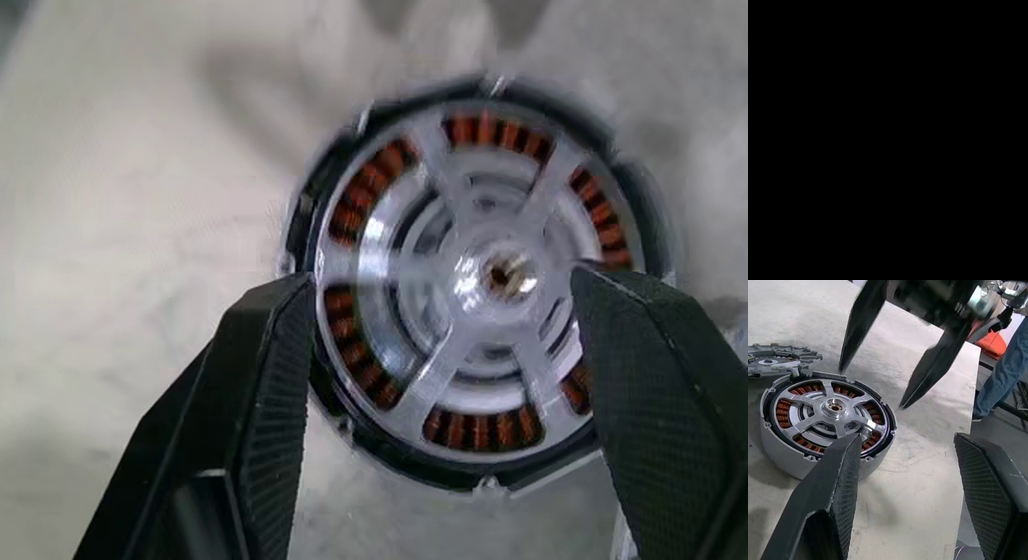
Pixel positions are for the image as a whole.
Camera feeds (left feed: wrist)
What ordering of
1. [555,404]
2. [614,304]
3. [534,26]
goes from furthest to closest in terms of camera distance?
[534,26]
[555,404]
[614,304]

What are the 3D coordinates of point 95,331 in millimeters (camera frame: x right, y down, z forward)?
(-74, 14, 161)

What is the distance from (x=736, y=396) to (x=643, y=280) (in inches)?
1.16

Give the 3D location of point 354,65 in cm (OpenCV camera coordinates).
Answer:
(-0.6, -6.3, 17.0)

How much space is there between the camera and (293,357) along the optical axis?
3.28 inches

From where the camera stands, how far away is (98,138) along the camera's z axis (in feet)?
0.53

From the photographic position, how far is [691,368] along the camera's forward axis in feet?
0.22

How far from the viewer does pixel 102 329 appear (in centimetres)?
16.1

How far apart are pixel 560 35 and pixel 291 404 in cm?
14.4

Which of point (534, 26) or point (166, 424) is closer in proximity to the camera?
point (166, 424)

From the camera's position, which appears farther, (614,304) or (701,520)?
(614,304)

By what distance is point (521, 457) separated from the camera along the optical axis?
12.9 centimetres

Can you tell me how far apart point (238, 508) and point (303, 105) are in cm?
12.7

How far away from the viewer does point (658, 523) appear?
7.2 centimetres

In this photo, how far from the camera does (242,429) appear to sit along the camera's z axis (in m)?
0.07

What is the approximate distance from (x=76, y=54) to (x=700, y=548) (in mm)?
180

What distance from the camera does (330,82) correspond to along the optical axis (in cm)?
16.9
